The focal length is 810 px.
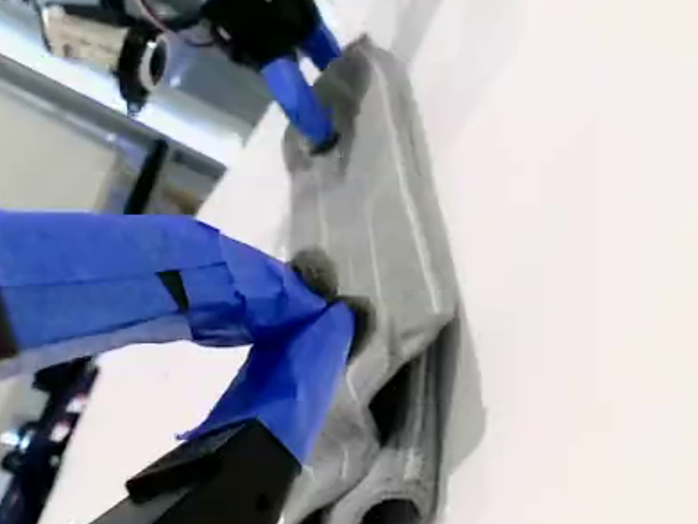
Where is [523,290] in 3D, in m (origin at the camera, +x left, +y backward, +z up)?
(-0.060, -0.273, -0.010)

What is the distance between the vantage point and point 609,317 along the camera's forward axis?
228 millimetres

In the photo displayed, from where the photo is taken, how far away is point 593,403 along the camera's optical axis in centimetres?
21.8

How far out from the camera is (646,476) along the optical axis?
0.191m

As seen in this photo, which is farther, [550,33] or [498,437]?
[550,33]

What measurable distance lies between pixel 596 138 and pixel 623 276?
0.221ft

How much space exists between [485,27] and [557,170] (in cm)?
16.6

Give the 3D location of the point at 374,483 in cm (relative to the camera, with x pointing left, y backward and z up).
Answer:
(-0.9, -26.9, -7.3)

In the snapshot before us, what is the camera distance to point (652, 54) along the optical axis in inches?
10.69

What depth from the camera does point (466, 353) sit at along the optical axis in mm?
287

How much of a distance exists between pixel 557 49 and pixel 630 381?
0.179 m

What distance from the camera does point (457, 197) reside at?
1.175 feet

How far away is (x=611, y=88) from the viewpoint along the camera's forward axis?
11.23 inches

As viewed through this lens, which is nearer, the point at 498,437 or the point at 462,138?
the point at 498,437

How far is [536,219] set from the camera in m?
0.288

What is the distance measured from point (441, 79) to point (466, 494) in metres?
0.270

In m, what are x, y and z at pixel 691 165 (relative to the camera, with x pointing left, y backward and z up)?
(-0.099, -0.227, 0.028)

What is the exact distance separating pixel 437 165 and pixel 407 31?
0.670 ft

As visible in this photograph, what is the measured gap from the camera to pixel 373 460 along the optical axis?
27.9 cm

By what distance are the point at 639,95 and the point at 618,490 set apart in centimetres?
13.7
